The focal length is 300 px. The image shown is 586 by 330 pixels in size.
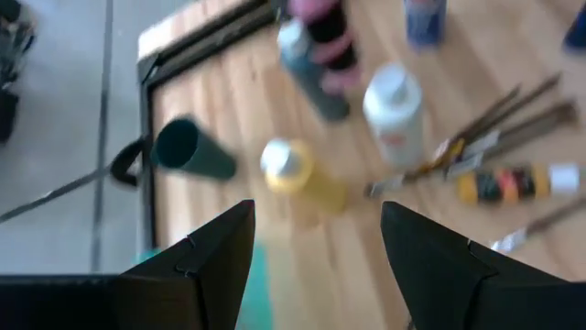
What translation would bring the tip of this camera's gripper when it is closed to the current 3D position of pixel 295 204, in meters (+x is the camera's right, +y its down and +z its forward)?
(-0.010, 0.033, 0.307)

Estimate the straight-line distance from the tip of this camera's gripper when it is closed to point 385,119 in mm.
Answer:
178

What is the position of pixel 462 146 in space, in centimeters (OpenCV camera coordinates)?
(20.1, -2.5, 35.2)

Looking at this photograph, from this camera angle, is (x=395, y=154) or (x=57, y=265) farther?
(x=57, y=265)

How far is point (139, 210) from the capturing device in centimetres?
51.3

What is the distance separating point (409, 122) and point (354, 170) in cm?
14.4

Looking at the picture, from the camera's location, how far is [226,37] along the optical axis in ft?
1.838

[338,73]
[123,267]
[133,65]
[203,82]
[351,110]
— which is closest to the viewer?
[338,73]

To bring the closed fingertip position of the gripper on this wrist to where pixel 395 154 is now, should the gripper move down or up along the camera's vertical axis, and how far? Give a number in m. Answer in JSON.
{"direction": "up", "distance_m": 0.033}

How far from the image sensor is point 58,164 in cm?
217.4

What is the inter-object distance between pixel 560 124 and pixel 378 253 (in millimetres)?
246

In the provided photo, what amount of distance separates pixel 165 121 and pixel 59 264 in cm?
186.9

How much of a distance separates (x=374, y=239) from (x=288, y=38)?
0.821 ft

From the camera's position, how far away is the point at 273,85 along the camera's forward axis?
0.499 metres

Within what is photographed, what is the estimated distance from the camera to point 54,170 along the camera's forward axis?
7.114ft

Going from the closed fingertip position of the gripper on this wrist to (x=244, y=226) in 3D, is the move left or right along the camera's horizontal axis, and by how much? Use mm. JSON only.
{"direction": "left", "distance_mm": 25}

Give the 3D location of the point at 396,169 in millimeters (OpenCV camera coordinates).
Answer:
(130, 2, 377)

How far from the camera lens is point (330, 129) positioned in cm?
43.2

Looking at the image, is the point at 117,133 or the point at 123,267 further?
the point at 117,133

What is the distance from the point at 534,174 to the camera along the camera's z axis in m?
0.294

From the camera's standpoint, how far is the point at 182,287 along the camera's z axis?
0.171 ft

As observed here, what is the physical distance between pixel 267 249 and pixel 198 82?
357 mm

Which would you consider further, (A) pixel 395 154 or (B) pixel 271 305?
(B) pixel 271 305

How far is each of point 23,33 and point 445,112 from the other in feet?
14.111

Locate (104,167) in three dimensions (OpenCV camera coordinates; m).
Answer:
(-1.260, -0.001, 1.949)

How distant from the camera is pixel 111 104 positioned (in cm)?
215.2

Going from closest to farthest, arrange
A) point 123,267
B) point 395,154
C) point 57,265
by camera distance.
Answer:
point 395,154 < point 123,267 < point 57,265
